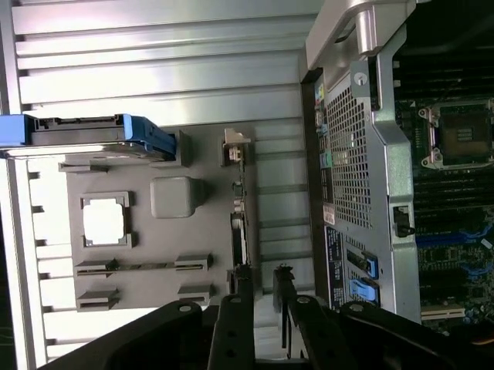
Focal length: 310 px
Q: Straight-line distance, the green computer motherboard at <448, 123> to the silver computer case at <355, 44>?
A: 15.2 centimetres
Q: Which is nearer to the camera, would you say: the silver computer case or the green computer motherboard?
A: The silver computer case is closest.
